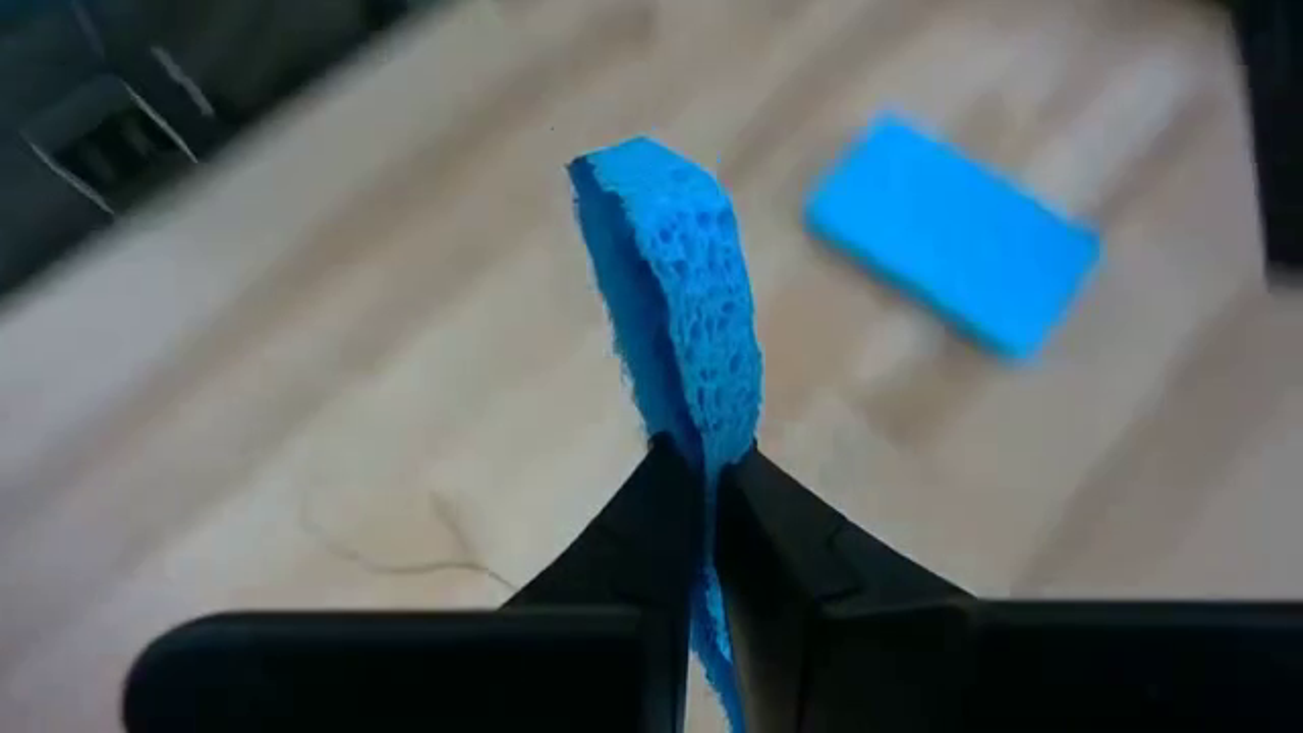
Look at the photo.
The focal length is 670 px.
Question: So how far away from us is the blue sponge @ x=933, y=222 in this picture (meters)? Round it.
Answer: 0.27m, roughly.

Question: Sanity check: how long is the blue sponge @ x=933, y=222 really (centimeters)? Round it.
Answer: close to 11cm

